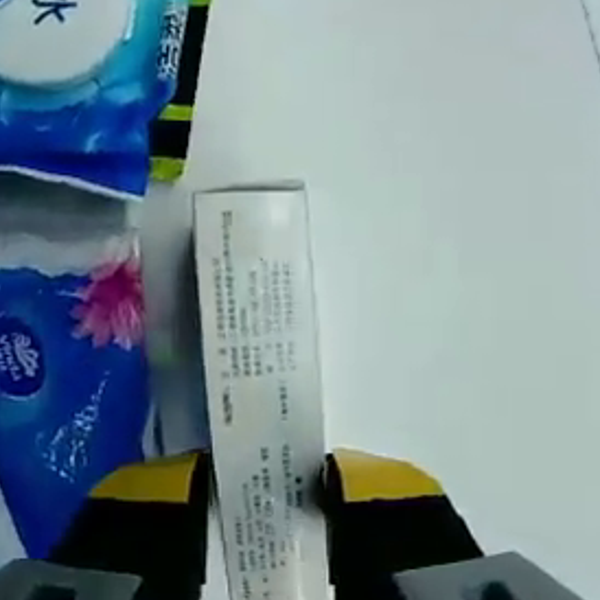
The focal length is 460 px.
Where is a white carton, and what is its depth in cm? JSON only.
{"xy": [250, 228], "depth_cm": 11.3}
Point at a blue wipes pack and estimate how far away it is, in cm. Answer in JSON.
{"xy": [36, 31], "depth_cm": 12.3}
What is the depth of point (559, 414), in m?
0.20
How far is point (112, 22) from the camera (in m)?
0.13
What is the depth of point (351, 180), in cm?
18.1
